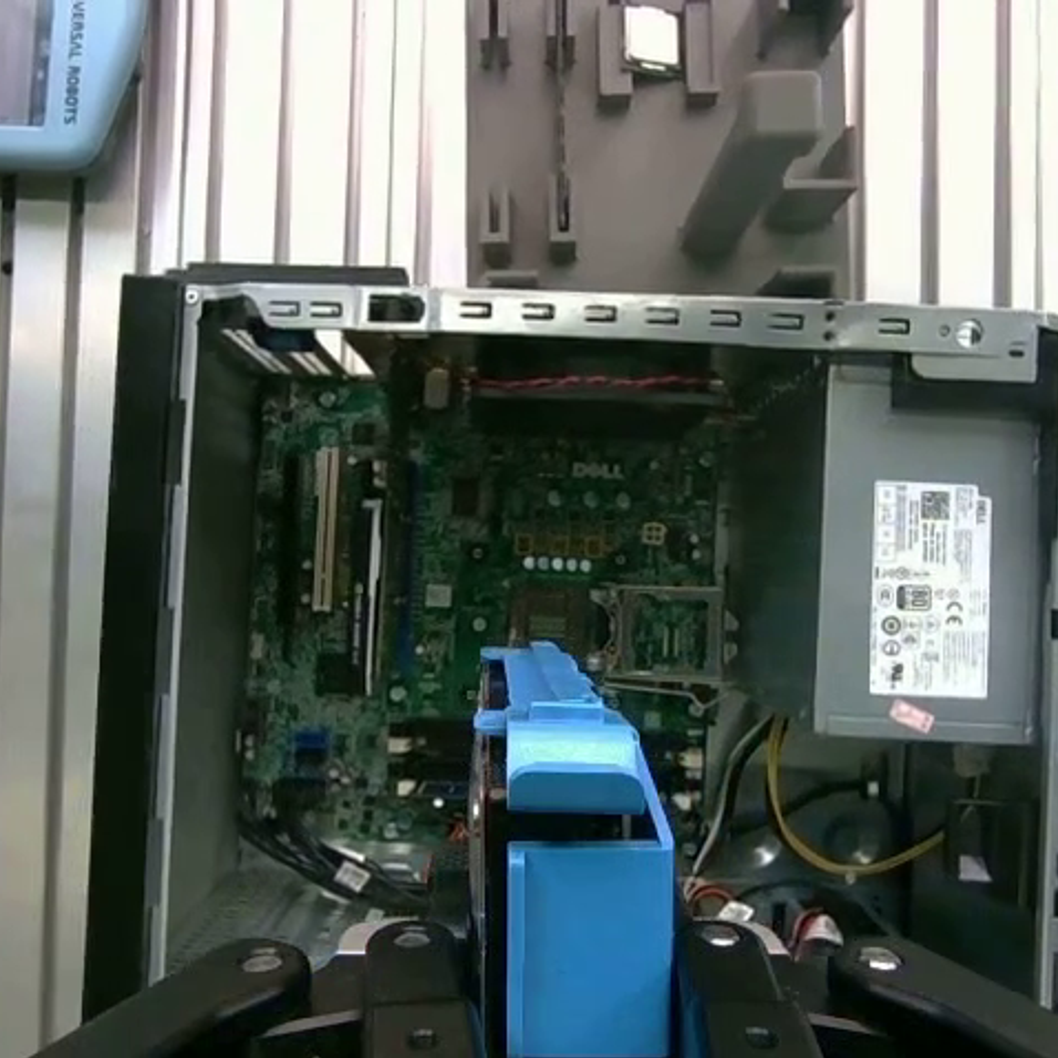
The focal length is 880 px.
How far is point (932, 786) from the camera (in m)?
0.427
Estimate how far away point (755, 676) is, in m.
0.398
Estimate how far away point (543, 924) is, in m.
0.111
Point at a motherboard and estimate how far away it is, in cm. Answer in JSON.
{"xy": [426, 532], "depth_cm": 46.6}
